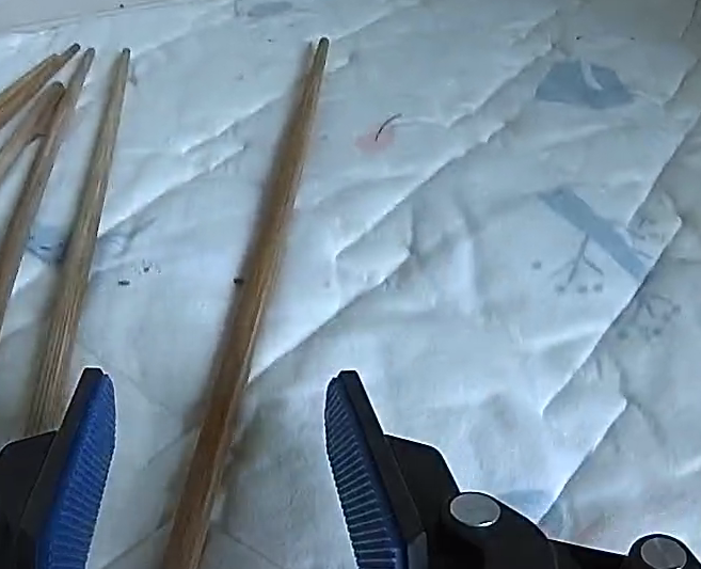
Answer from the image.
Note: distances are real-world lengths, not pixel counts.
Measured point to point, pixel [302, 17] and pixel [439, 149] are 126 mm apart.
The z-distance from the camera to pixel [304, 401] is 154 mm.
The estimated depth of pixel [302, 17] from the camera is 303 mm.
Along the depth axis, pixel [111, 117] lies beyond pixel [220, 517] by 104 mm.
